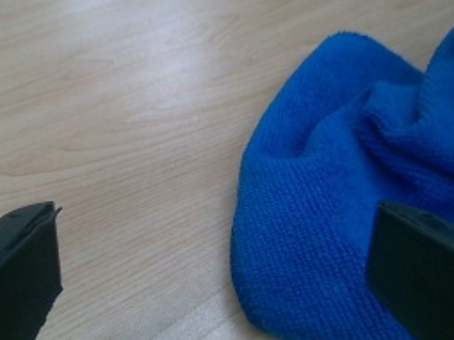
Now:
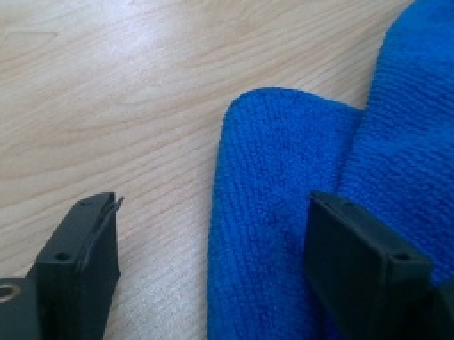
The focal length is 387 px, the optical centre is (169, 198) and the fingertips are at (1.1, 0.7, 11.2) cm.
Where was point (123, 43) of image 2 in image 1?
[159, 69]
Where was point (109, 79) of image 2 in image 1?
[146, 92]
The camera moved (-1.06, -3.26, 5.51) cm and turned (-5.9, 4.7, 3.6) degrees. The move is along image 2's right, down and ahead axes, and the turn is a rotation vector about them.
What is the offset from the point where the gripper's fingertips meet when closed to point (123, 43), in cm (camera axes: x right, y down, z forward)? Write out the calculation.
In image 1: (159, 69)
Lens distortion: small
Corrected for the turn = (159, 69) rotated by (5.9, -4.7, -3.6) degrees = (116, 24)
Shift in y = 24 - 43 = -19 px
Pixels from centre = 24 - 198 = -174 px
Depth = (focal length × move down - pixels from centre × move ahead) / shift = (387 × (-3.26) - (-174) × 5.51) / (-19) = (-1261.62 - (-958.74)) / (-19) = -302.88 / (-19) = 15.9 cm
Right of the camera = (x - centre x) × depth / focal length = (123 - 169) × 15.9 / 387 = -1.9 cm
Down from the camera = (y - centre y) × depth / focal length = (43 - 198) × 15.9 / 387 = -6.4 cm
From the fingertips = (right, down, depth) - fingertips = (-1.9, -6.4, 15.9) - (1.1, 0.7, 11.2) = (-3.0, -7.1, 4.7) cm
Would the fingertips close on that exact spot? no
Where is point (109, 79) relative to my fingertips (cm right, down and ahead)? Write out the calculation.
In image 1: (146, 92)
Lens distortion: small
Corrected for the turn = (146, 92) rotated by (5.9, -4.7, -3.6) degrees = (104, 49)
Shift in y = 49 - 79 = -30 px
Pixels from centre = 49 - 198 = -149 px
Depth = (focal length × move down - pixels from centre × move ahead) / shift = (387 × (-3.26) - (-149) × 5.51) / (-30) = (-1261.62 - (-820.99)) / (-30) = -440.63 / (-30) = 14.7 cm
Right of the camera = (x - centre x) × depth / focal length = (109 - 169) × 14.7 / 387 = -2.3 cm
Down from the camera = (y - centre y) × depth / focal length = (79 - 198) × 14.7 / 387 = -4.5 cm
From the fingertips = (right, down, depth) - fingertips = (-2.3, -4.5, 14.7) - (1.1, 0.7, 11.2) = (-3.4, -5.2, 3.5) cm
Would the fingertips close on that exact spot? no
